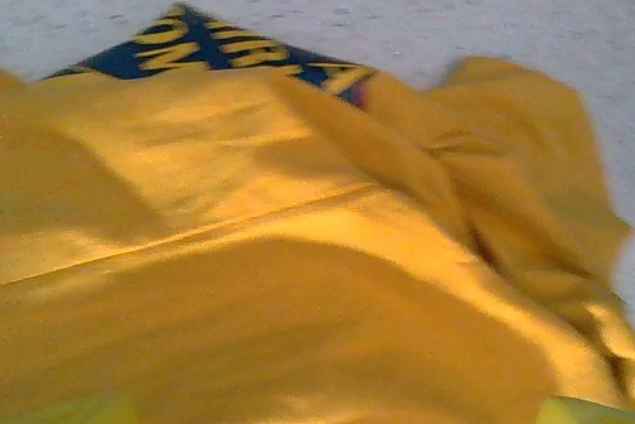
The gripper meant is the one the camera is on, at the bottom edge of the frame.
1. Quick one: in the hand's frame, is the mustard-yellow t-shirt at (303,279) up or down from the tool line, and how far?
Down: 1.0 in.
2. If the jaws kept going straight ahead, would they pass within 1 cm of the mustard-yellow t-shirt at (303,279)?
No.
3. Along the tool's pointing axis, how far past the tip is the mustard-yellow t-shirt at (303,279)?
3.6 in.
